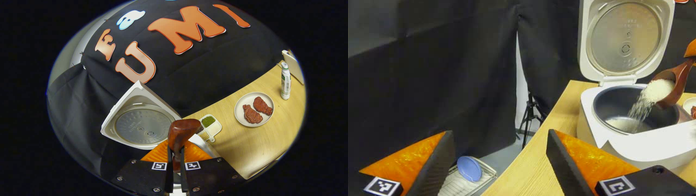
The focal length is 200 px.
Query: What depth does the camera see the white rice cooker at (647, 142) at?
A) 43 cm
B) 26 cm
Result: B
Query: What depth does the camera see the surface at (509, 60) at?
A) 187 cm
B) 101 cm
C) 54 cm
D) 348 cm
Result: B
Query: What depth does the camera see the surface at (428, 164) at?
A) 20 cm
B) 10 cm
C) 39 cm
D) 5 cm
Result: B
